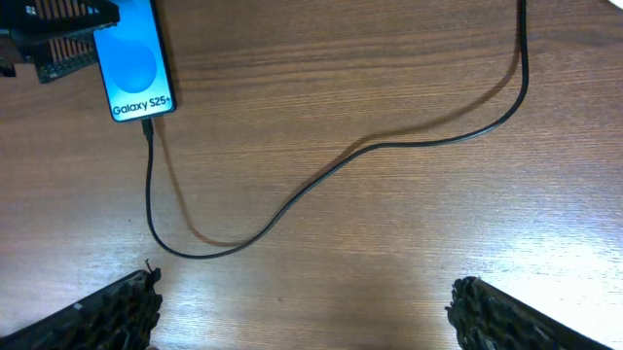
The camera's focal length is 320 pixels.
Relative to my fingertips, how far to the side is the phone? 20.1 centimetres left.
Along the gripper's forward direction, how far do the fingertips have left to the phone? 30.3 centimetres.
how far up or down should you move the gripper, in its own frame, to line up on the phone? 6.0 centimetres up.
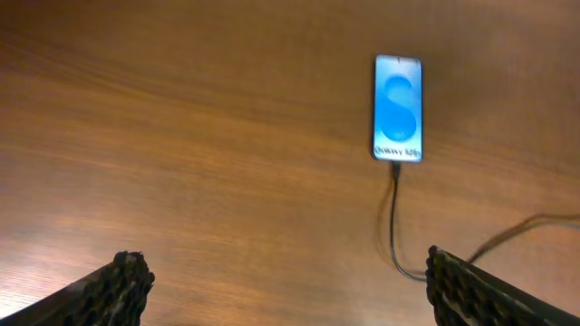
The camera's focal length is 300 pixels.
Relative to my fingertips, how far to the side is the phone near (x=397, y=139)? 15.5 centimetres right.
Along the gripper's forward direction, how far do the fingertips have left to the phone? 32.9 centimetres.
